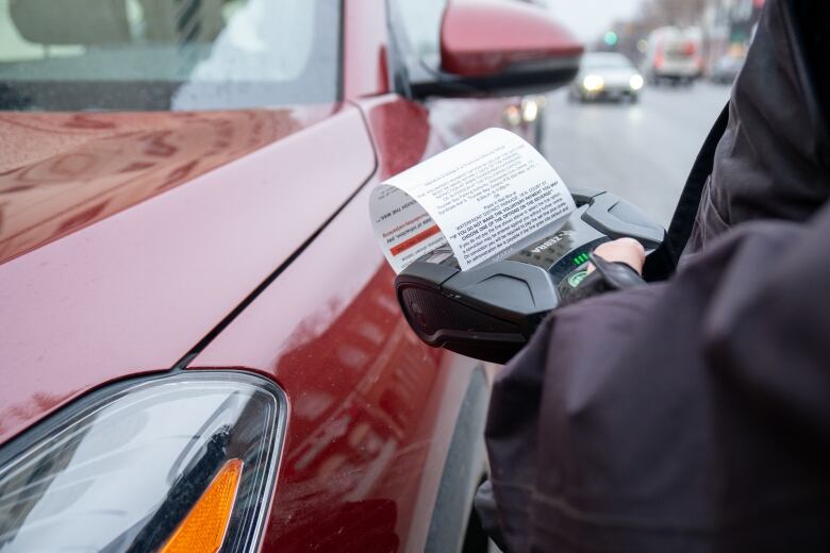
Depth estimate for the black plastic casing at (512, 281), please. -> 585 mm.
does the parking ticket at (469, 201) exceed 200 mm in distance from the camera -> Yes.
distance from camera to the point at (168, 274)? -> 636 mm.
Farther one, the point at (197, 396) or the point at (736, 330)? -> The point at (197, 396).
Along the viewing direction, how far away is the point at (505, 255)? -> 614 mm.
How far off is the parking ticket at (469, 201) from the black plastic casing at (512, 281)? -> 58 mm.
